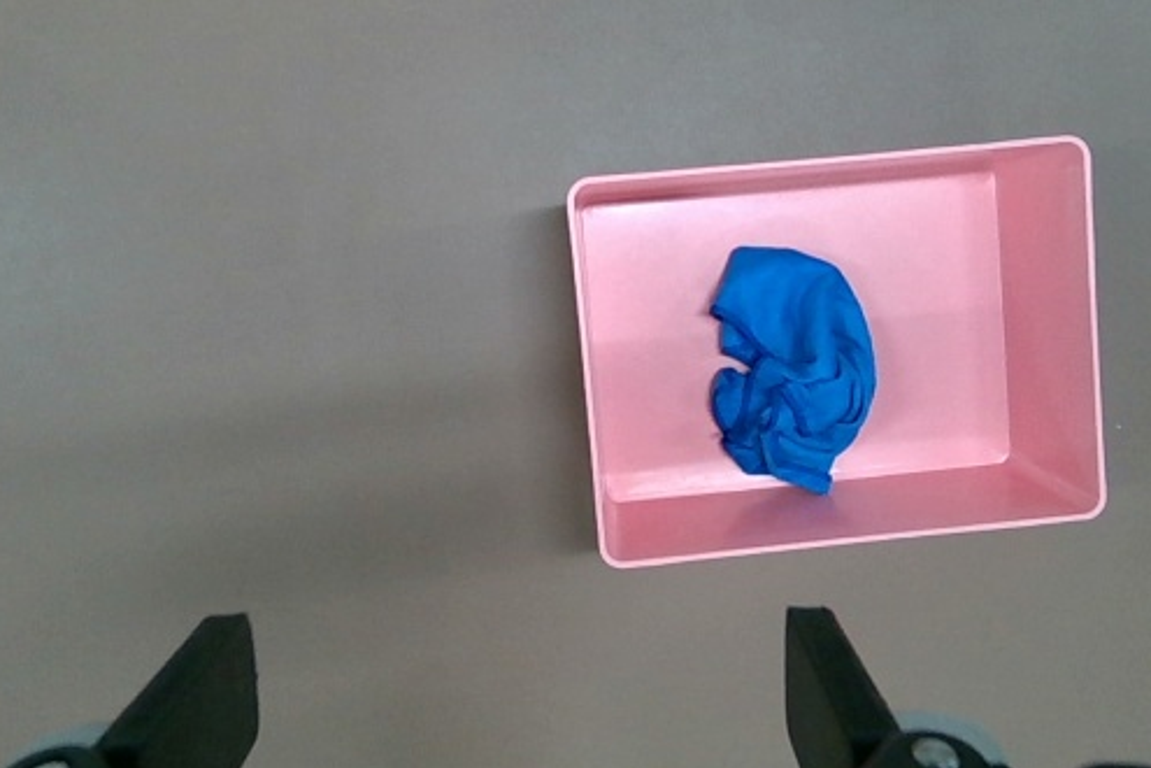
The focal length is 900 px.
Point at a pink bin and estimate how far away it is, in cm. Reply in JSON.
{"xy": [1040, 322], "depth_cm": 61.1}
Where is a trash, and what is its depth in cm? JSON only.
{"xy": [791, 364], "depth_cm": 62.5}
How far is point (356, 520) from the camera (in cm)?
65.8
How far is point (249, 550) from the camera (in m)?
0.658
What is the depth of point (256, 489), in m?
0.654
